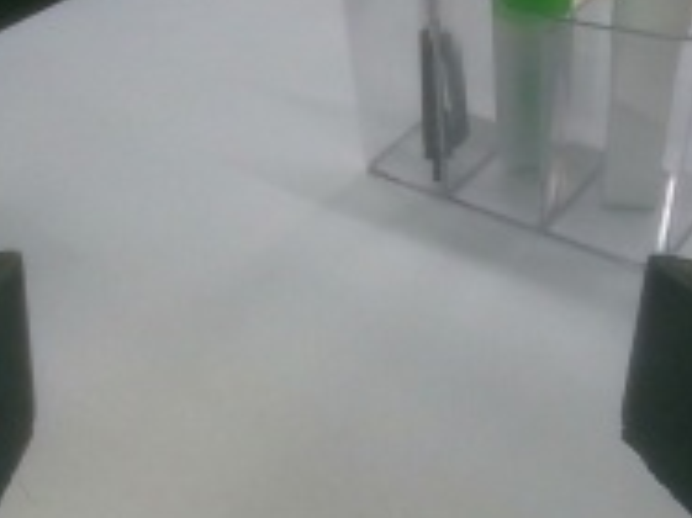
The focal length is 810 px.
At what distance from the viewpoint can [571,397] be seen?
249 millimetres

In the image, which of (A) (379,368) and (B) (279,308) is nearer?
(A) (379,368)

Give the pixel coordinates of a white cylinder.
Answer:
(649,57)

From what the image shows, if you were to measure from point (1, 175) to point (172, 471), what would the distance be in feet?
0.689

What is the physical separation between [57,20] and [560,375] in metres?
0.421

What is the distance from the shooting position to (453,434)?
243 millimetres

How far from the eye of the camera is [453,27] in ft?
0.895

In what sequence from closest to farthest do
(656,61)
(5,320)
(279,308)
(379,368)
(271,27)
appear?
(5,320)
(656,61)
(379,368)
(279,308)
(271,27)

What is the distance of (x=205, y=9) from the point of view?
50.5cm

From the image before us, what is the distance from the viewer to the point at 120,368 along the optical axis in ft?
0.907

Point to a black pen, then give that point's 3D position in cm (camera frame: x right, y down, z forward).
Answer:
(434, 1), at (2.9, -8.6, 27.0)

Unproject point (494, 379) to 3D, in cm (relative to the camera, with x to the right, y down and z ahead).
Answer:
(4.5, 3.7, 25.7)

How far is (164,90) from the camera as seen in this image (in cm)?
42.8

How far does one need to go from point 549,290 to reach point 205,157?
0.563ft

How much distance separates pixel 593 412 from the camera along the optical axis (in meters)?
0.245

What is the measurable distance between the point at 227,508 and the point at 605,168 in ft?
0.528

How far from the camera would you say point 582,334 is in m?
0.268

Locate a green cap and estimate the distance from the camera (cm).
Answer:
[531,9], 25.3 cm

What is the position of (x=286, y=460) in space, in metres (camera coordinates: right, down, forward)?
(-0.018, 0.060, 0.241)

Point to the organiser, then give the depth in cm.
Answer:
(560, 75), 25.9 cm
